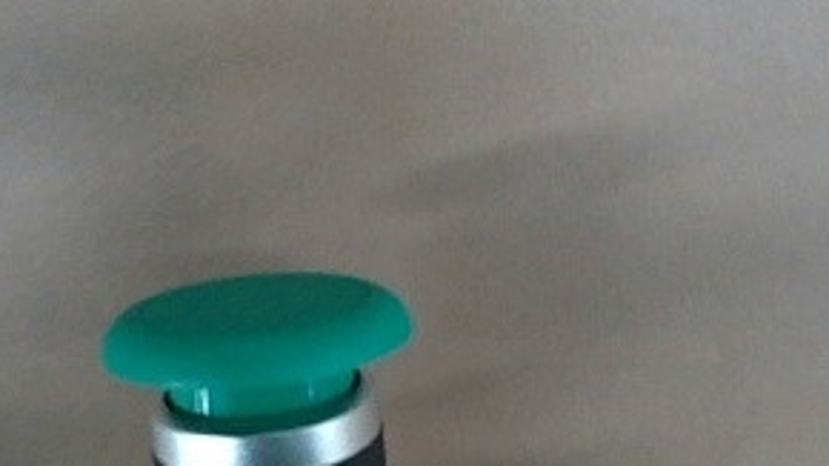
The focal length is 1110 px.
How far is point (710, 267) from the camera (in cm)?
18.8
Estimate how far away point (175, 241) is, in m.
0.196
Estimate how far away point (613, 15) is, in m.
0.178
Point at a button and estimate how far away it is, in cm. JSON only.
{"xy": [255, 338], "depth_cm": 13.7}
